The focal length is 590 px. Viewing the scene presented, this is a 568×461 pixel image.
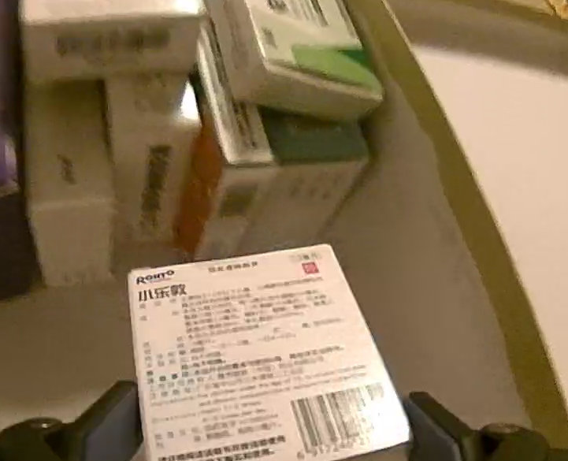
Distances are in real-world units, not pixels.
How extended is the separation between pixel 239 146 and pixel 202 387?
8.0cm

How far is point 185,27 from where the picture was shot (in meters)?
0.167

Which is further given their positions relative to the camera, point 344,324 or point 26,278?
point 26,278

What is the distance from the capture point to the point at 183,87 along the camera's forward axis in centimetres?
18.4

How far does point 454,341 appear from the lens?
176mm

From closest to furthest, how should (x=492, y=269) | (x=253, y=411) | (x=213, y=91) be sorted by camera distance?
(x=253, y=411), (x=492, y=269), (x=213, y=91)

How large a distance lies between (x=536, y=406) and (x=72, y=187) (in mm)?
150

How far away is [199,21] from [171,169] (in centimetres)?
5.4

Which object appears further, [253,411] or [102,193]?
[102,193]

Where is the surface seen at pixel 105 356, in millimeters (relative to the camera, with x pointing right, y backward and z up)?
(-67, -211, -47)

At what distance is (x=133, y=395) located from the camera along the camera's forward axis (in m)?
0.121

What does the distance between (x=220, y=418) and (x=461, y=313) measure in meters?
0.088

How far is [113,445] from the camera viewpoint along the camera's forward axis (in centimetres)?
11.0

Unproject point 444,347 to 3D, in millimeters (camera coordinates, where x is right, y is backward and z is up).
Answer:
(51, -179, -37)

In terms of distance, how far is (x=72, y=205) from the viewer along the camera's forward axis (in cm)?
17.6

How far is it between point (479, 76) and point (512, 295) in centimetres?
27.1

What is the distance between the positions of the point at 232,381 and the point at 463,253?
85 mm

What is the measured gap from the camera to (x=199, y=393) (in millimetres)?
122

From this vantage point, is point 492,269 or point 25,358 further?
point 25,358

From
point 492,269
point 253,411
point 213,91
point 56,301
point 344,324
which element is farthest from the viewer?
point 56,301

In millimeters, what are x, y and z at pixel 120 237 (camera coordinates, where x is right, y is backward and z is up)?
(-64, -227, -2)

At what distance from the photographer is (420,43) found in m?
0.378

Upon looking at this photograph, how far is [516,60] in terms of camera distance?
0.417 m
